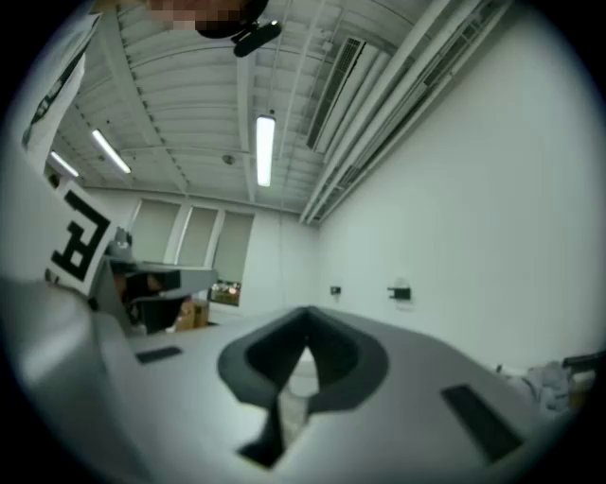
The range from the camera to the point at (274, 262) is 2969 millimeters.
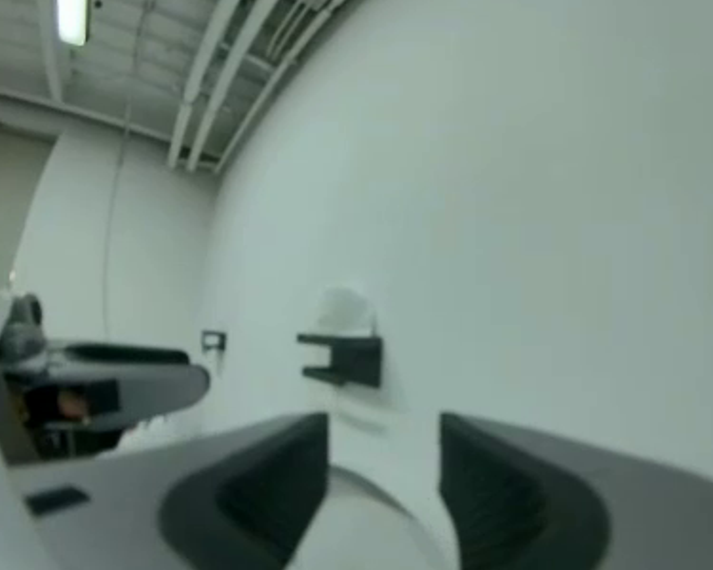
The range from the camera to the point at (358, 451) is 520 millimeters.
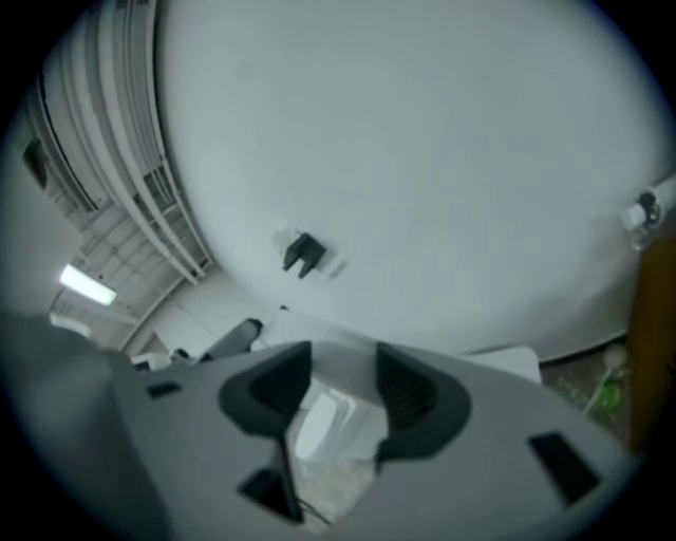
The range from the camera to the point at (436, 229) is 298 millimeters.
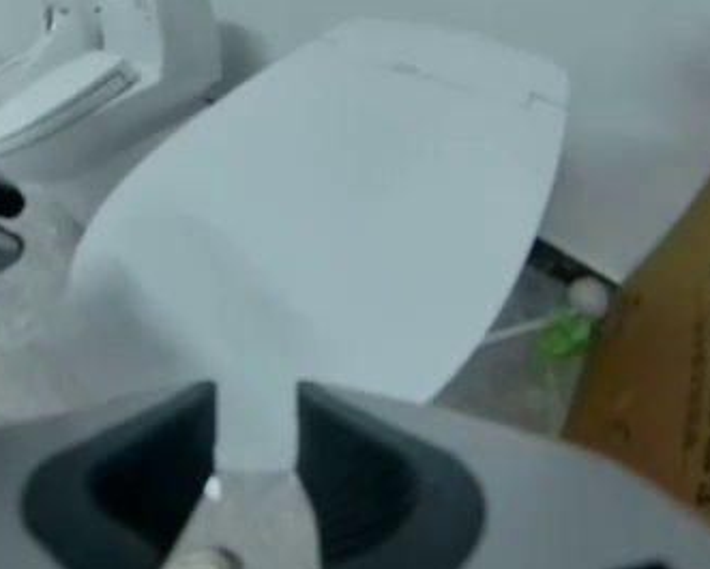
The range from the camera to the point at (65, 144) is 510 millimeters.
